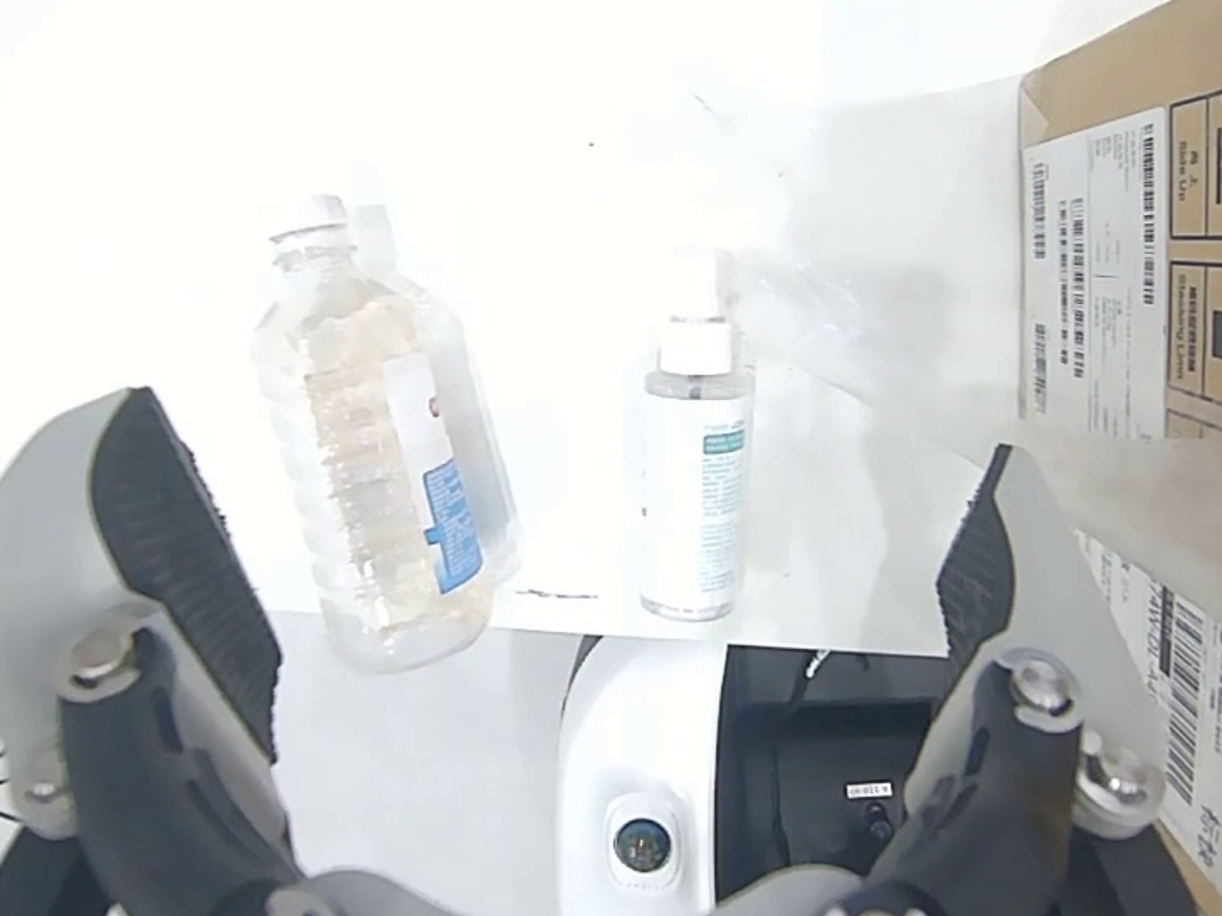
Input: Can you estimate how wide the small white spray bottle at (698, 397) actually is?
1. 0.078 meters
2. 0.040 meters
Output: 2.
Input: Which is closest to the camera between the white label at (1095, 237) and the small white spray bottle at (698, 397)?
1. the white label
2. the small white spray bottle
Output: 1.
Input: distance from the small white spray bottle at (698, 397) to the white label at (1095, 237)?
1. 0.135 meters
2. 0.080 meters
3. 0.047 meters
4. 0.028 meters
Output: 1.
